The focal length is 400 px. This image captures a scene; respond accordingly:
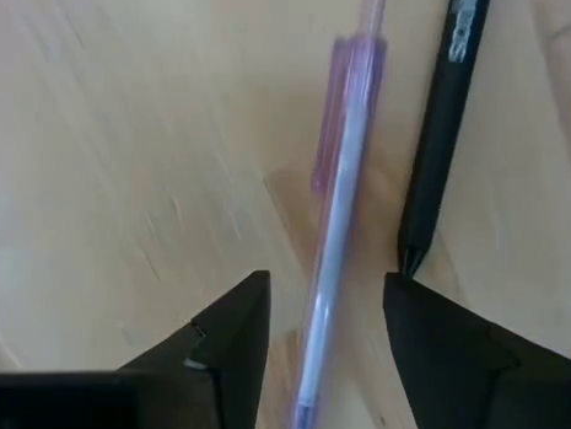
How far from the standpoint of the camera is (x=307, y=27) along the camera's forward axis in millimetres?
115

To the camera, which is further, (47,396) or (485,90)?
(485,90)

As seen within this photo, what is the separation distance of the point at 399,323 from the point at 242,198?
60mm

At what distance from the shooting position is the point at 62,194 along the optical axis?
4.83 inches

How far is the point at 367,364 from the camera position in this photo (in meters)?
0.136

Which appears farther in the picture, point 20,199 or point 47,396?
point 20,199

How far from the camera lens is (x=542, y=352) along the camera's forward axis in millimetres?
62

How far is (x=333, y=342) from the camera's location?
0.134m

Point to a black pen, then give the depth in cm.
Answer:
[443,129], 11.7 cm

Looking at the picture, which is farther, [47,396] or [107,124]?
[107,124]

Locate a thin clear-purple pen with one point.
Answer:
(334, 178)

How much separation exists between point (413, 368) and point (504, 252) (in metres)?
0.066

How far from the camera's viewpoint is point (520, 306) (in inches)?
5.23

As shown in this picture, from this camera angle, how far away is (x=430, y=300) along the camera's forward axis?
84 millimetres

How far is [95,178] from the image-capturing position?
0.400ft

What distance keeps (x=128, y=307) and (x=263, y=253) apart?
1.89 inches

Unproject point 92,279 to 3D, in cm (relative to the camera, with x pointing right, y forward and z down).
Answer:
(-6.2, 12.8, 2.1)

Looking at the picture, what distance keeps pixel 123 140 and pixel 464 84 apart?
102mm

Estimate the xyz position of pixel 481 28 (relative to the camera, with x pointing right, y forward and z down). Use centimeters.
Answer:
(5.6, 11.2, -5.3)
